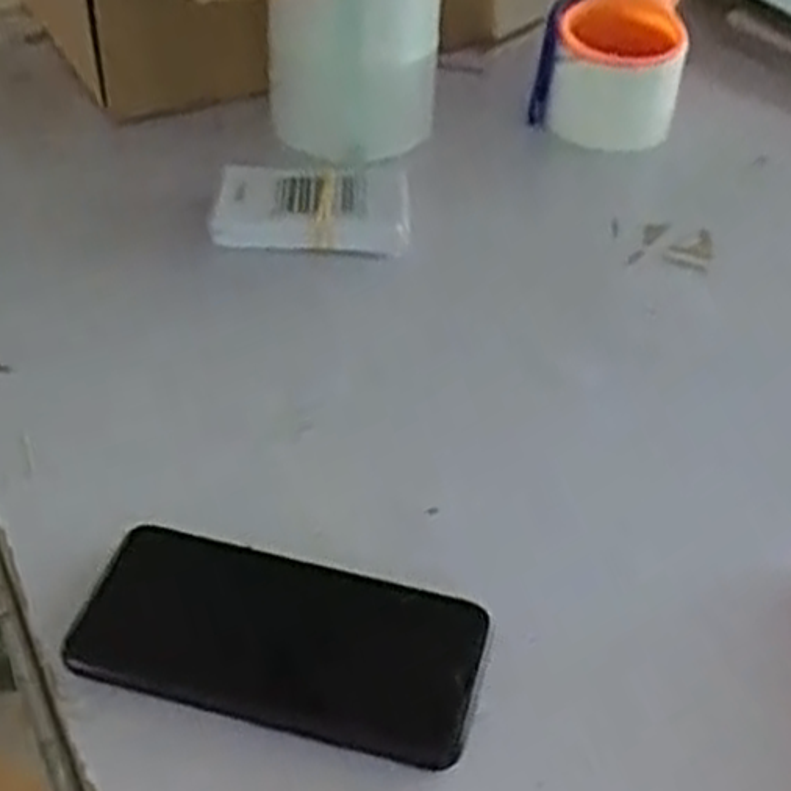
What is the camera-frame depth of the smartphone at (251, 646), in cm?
48.3
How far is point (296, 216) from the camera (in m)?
0.71
